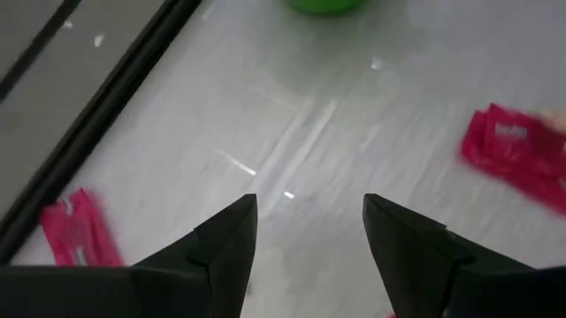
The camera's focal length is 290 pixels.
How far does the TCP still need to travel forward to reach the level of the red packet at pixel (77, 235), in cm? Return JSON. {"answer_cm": 12.5}
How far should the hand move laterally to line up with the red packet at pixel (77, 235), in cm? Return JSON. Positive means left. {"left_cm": 20.2}
